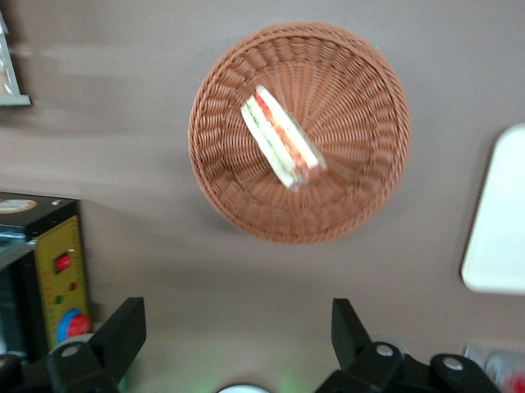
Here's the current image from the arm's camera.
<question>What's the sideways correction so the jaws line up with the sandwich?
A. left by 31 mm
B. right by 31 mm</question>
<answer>B</answer>
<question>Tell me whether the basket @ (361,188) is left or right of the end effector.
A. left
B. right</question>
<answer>B</answer>
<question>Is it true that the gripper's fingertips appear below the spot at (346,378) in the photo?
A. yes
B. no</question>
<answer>B</answer>
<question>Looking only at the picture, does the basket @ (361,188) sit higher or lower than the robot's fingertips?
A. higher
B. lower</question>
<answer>A</answer>
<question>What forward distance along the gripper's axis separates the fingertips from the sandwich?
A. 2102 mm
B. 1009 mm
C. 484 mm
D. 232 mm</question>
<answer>D</answer>
